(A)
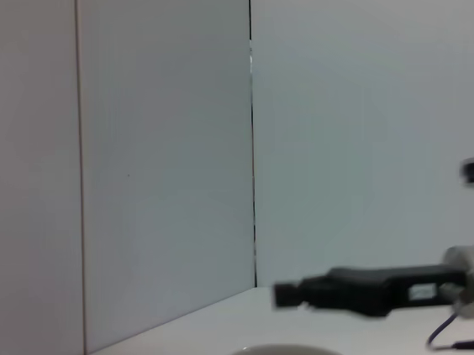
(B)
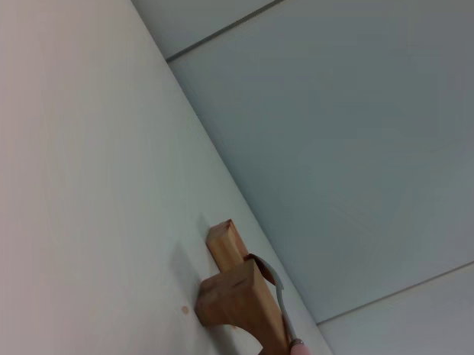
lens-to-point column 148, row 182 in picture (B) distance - 21.9 centimeters
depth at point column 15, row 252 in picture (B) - 10.7 centimeters
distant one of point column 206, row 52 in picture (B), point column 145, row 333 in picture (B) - Point column 206, row 52 in picture (B)
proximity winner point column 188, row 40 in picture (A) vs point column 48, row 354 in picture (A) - Point column 48, row 354 in picture (A)
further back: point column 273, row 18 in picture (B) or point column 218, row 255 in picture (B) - Point column 273, row 18 in picture (B)
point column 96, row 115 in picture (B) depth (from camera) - 19.6 centimeters
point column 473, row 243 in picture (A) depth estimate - 75.8 centimeters
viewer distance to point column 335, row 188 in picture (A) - 87.1 centimeters
